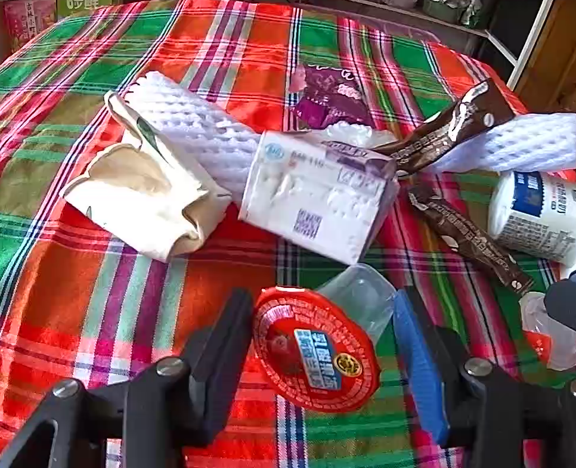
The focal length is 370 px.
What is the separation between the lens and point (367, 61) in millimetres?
338

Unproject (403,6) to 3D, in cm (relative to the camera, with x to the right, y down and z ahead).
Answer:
(36.2, -72.9, 97.8)

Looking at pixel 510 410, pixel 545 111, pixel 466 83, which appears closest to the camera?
pixel 510 410

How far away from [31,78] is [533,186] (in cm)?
39.0

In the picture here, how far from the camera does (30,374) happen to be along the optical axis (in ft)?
0.39

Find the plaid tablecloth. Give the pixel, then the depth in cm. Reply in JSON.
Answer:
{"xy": [30, 268], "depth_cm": 14.5}

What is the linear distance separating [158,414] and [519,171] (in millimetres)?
201

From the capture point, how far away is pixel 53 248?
15.5 cm

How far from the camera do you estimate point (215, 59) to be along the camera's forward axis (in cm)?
29.5

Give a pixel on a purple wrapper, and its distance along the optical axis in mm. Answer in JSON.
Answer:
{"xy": [328, 95], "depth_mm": 211}

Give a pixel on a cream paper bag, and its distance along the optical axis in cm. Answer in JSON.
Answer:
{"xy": [149, 191], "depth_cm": 15.5}

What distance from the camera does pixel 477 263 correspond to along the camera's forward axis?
18.0cm

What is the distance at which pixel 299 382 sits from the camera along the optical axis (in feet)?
0.36

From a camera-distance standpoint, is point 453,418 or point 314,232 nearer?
point 453,418

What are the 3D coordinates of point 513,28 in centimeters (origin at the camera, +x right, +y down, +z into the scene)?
(72.8, -66.0, 89.2)

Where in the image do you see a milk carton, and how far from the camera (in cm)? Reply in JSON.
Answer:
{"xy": [322, 197], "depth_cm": 13.5}

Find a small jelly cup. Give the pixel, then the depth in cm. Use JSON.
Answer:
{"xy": [316, 355], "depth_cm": 10.2}

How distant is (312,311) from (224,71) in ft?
0.81

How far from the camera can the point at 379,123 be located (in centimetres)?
26.2

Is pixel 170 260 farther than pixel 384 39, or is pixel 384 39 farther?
pixel 384 39

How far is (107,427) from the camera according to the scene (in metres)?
0.07

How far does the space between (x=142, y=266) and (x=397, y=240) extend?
0.424 feet
